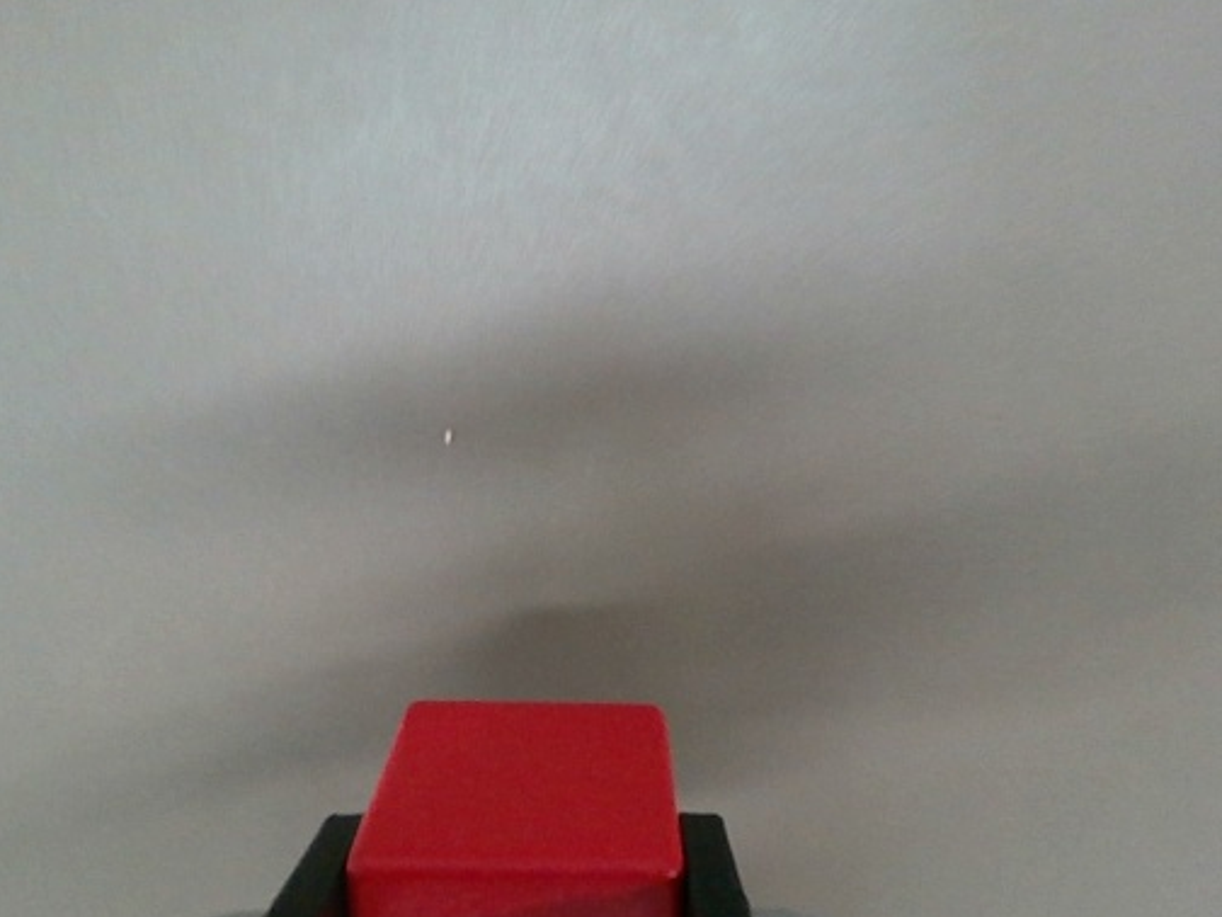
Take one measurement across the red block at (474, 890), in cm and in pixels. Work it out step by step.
Real size ≈ 4.7 cm
Opposite edges: (347, 890), (680, 890)
Size in pixels = 680 − 347 = 333 px
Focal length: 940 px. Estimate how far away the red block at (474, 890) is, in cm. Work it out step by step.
Depth = focal length × real size ÷ size in pixels = 940 × 4.7 ÷ 333 = 13.3 cm
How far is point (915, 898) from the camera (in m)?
0.27
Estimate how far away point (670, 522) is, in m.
0.24
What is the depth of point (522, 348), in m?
0.23
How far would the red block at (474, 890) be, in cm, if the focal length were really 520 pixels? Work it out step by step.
Depth = focal length × real size ÷ size in pixels = 520 × 4.7 ÷ 333 = 7.3 cm
